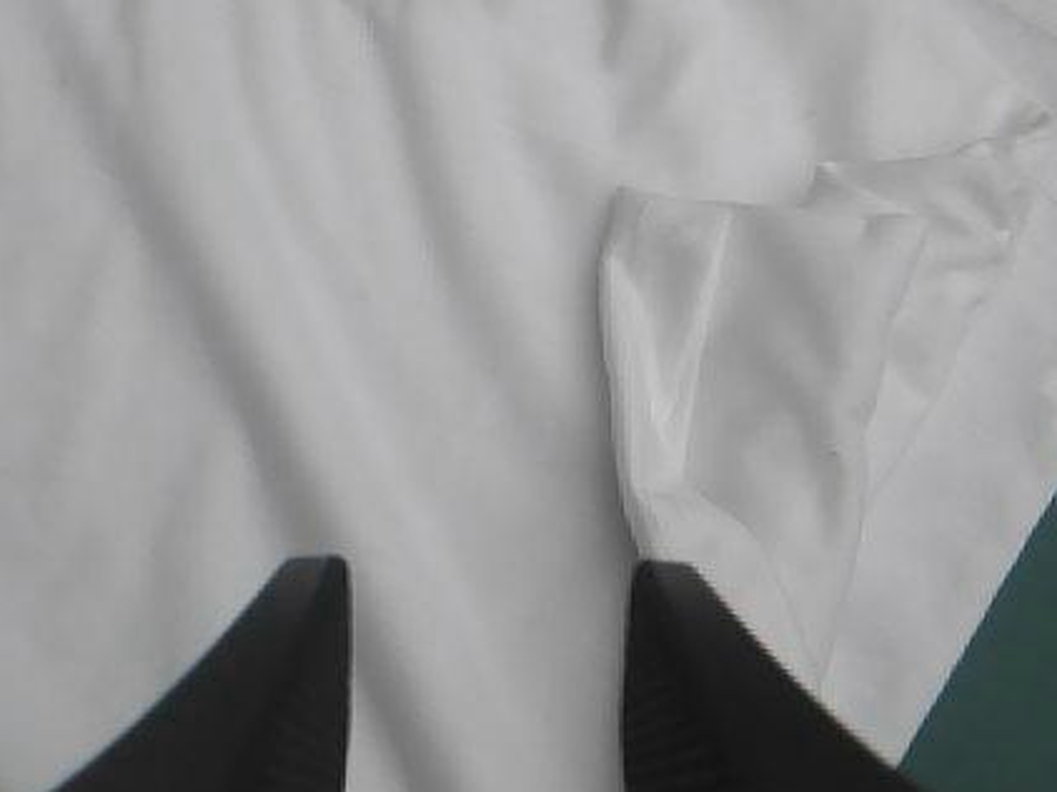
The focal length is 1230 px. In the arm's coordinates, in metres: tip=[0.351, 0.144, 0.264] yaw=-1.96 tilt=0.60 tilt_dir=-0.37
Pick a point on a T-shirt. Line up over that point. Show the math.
T-shirt: at (494, 194)
Spot straight below the gripper: (482, 631)
Offset right in the image ≈ 0.001 m
Offset up in the image ≈ 0.111 m
Image right, in the arm's axes = (cos(yaw), sin(yaw)) = (cos(-1.96), sin(-1.96)) = (-0.379, -0.925)
Image up, in the arm's axes = (-sin(yaw), cos(yaw)) = (0.925, -0.379)
Move = offset right × image right + offset up × image up = 0.001 × (-0.379, -0.925) + 0.111 × (0.925, -0.379) = (0.102, -0.043) m
Target = tip + move = (0.351, 0.144) + (0.102, -0.043) = (0.453, 0.101) m
Distance to move = √(0.102² + (-0.043)²) = 0.111 m
Lined up to begin with (within 0.02 m)? 0.111 ≥ 0.02, so no
